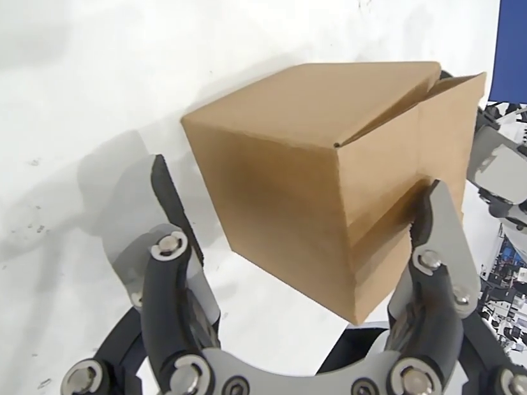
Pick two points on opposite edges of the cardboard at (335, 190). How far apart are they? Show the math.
Physical size ≈ 12.6 cm
Edge pixels: (226, 234), (472, 137)
Apparent size = √((472 - 226)² + (234 - 137)²) = 264 px
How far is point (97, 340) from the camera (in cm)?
12.3
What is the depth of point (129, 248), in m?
0.085
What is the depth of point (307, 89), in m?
0.128
